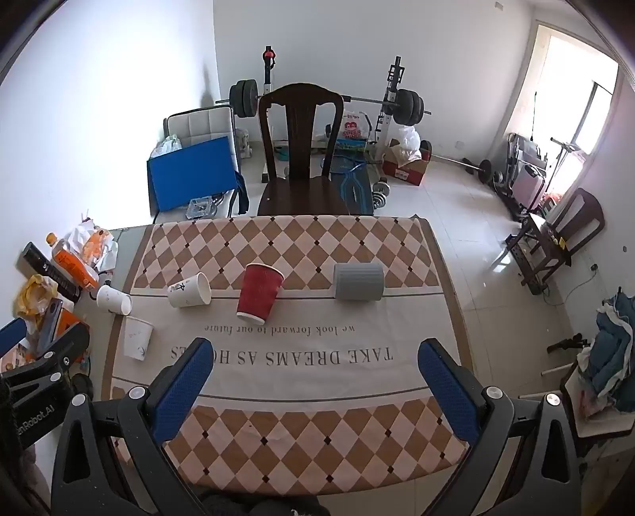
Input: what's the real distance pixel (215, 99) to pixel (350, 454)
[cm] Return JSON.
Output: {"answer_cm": 244.9}
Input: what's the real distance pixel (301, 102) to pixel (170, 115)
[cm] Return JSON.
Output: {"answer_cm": 73.4}
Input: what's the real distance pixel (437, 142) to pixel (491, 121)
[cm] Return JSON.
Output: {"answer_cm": 75.0}
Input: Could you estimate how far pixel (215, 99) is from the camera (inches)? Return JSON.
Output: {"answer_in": 64.9}
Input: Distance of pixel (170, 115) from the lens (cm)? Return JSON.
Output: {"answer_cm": 97.6}
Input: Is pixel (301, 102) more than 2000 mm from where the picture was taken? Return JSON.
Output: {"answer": false}
